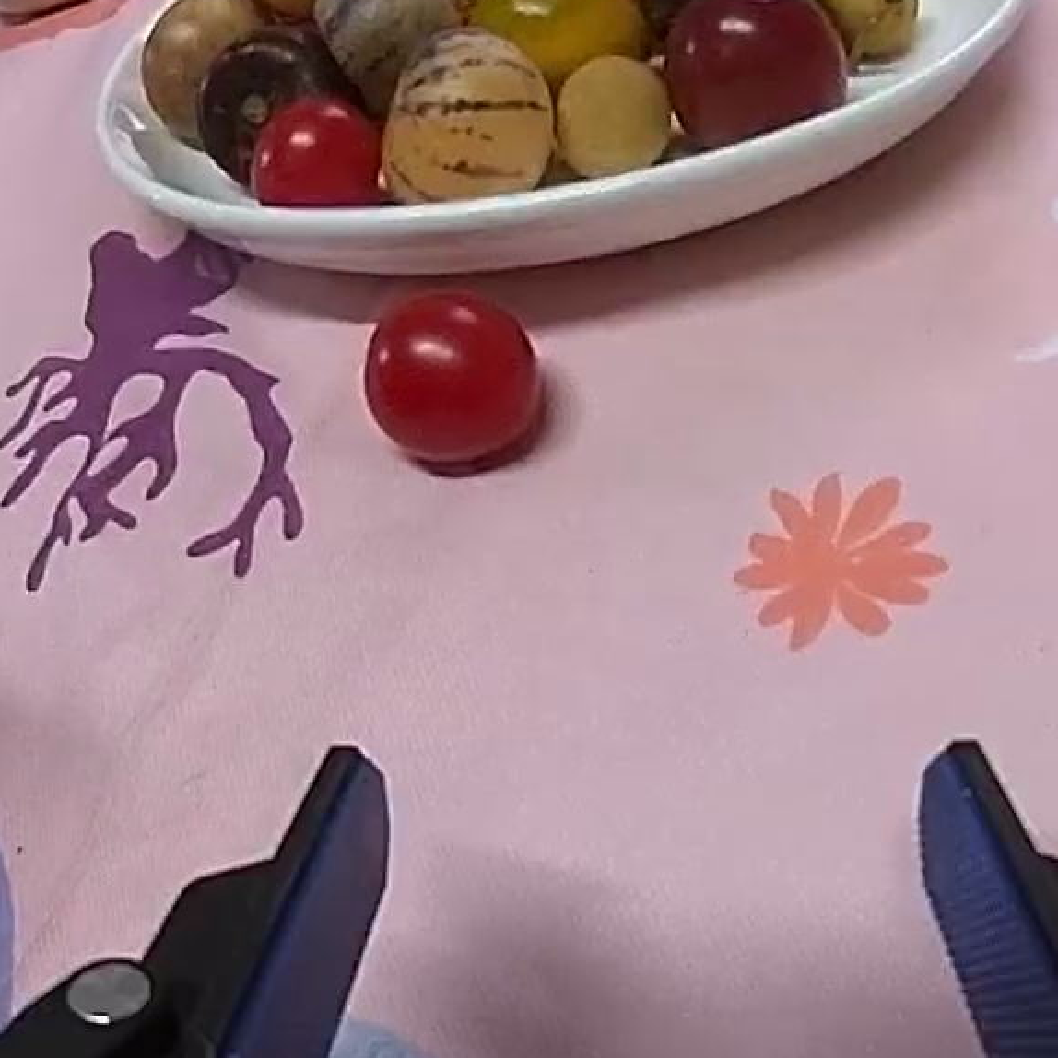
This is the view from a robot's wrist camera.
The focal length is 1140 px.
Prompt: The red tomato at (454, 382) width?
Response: 3.1 cm

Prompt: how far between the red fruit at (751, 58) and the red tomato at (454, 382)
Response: 9.5 cm

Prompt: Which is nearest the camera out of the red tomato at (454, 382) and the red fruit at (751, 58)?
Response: the red tomato

